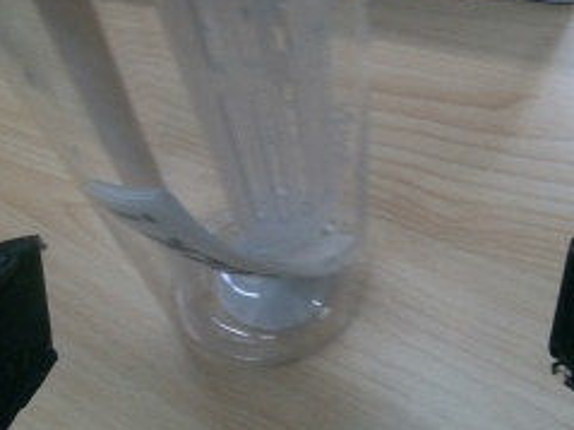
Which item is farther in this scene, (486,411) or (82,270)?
(82,270)

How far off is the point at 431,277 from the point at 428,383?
0.121 feet

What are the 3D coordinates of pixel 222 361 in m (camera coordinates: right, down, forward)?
(-0.021, 0.048, 0.169)

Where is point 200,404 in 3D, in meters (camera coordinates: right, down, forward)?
(-0.027, 0.060, 0.162)

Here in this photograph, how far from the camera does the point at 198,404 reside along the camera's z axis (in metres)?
0.162

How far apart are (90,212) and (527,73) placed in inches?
7.81

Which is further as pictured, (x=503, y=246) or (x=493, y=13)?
(x=493, y=13)

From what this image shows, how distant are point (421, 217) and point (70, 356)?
0.135m

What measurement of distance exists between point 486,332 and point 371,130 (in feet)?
0.321

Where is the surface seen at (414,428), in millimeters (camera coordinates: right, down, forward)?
(36, 61, 150)

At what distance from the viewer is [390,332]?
0.554 ft

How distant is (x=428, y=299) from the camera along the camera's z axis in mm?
174

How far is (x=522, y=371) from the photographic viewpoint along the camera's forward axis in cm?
15.7

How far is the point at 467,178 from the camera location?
0.203 meters

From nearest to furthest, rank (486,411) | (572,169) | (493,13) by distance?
(486,411)
(572,169)
(493,13)

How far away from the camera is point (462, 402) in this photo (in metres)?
0.153

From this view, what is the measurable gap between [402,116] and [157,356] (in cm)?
14.1

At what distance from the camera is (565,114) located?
21.6cm

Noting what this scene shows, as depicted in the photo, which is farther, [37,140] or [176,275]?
[37,140]

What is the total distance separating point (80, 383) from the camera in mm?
172

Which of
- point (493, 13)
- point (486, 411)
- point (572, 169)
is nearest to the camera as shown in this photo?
point (486, 411)

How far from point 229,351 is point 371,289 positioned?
52 millimetres

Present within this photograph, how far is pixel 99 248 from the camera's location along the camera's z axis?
0.206 meters
